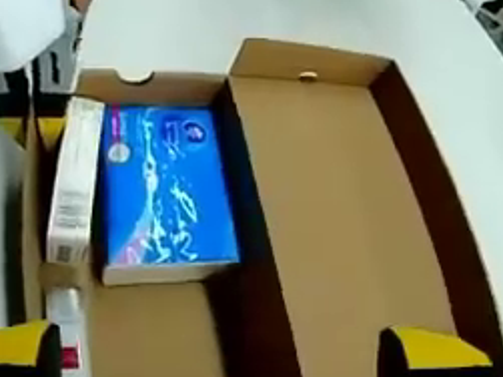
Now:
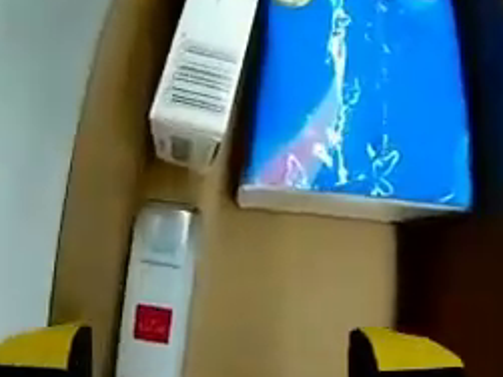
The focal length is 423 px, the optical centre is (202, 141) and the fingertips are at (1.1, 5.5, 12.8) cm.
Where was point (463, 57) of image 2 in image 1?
[226, 174]
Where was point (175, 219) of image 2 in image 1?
[68, 295]
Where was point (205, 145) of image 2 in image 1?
[78, 248]
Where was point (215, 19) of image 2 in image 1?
[76, 174]
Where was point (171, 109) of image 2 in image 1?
[58, 230]
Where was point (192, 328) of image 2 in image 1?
[91, 358]
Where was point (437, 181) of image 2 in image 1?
[215, 247]
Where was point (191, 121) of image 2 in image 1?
[69, 236]
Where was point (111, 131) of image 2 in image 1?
[25, 247]
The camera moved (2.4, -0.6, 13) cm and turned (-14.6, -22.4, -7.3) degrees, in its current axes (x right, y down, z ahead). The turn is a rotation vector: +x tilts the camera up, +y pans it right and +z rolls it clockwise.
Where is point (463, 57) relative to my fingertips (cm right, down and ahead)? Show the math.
Same point in image 1: (226, 174)
Lens distortion: too large to triangulate
Depth by eye ≈ 16.5 cm
Right of the camera ≈ 12.0 cm
Down from the camera ≈ -3.9 cm
From the fingertips = (right, down, depth) - fingertips = (12.0, -3.9, 16.5) - (1.1, 5.5, 12.8) = (10.9, -9.4, 3.7) cm
Between the fingers? no
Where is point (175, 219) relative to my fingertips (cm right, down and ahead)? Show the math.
Same point in image 1: (68, 295)
Lens distortion: too large to triangulate
Depth by eye ≈ 17.6 cm
Right of the camera = (x - centre x) · depth / focal length = (175 - 202) · 17.6 / 423 = -1.1 cm
Down from the camera = (y - centre y) · depth / focal length = (219 - 141) · 17.6 / 423 = 3.2 cm
From the fingertips = (right, down, depth) - fingertips = (-1.1, 3.2, 17.6) - (1.1, 5.5, 12.8) = (-2.2, -2.3, 4.8) cm
Between the fingers? no
